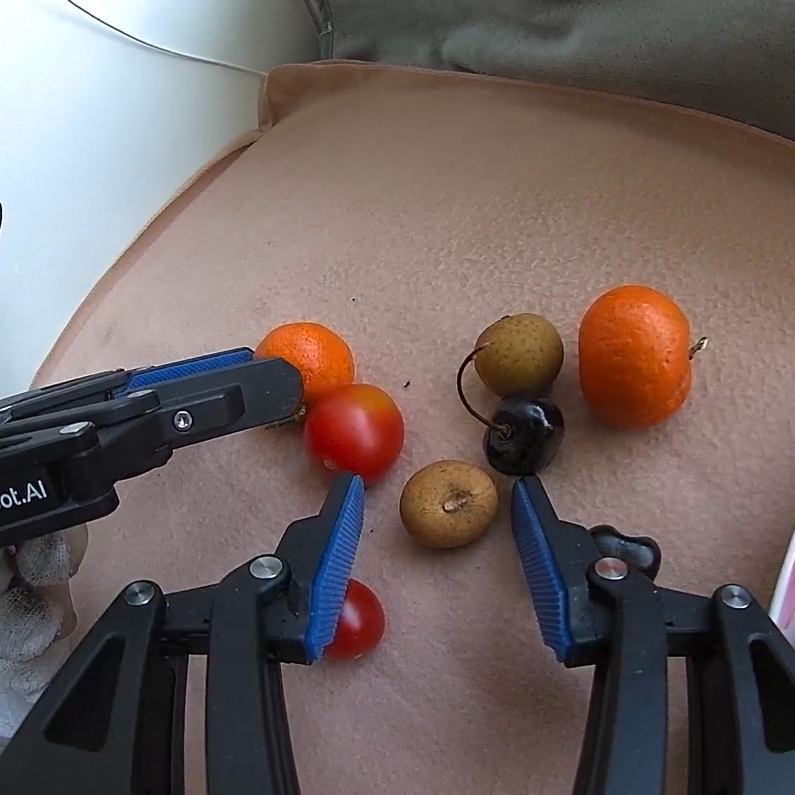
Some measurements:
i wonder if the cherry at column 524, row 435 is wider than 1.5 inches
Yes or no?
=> no
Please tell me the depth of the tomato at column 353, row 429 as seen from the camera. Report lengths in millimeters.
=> 126 millimeters
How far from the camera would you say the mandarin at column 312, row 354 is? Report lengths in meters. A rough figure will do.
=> 0.14 meters
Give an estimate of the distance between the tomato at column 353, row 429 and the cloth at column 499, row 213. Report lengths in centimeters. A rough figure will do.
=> 12 centimeters
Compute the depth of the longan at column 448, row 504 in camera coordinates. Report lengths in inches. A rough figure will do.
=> 4 inches
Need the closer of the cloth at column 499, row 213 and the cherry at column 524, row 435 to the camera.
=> the cherry
